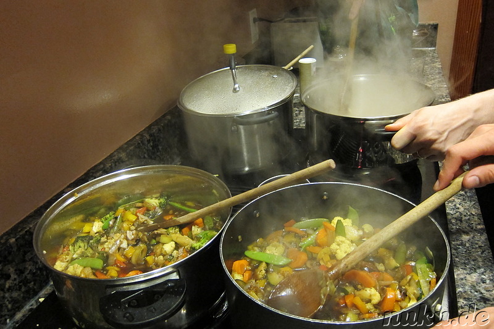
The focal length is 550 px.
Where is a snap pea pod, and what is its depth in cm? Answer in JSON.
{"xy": [267, 257], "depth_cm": 79.3}
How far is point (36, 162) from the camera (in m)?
0.796
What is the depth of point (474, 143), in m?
0.705
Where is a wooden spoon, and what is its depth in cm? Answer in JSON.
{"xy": [312, 280], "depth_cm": 71.2}
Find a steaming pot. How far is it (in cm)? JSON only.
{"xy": [146, 289], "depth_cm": 65.6}
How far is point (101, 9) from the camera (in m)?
0.876
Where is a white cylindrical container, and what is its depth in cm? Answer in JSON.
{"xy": [306, 72], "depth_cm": 123.1}
